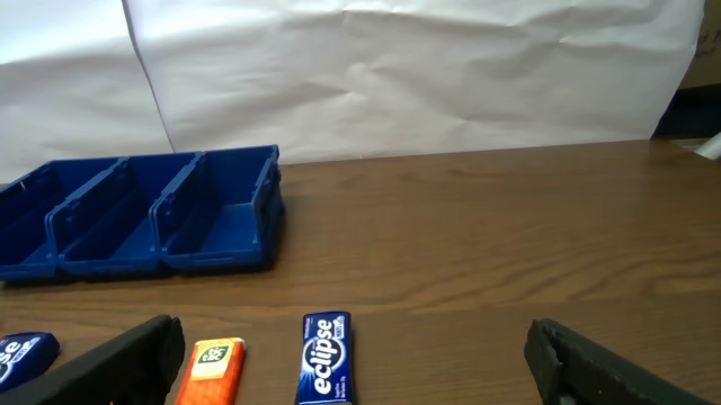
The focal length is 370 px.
**Question:** After releasing the blue pack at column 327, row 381, which way in the camera image should the wrist move to get to the blue packet at column 30, row 348, left or right?
**Answer:** left

**Question:** To put a marker next to the blue pack on the side nearest the blue packet at column 30, row 348, should it go on the left or right of the blue pack in the photo?
**Answer:** left

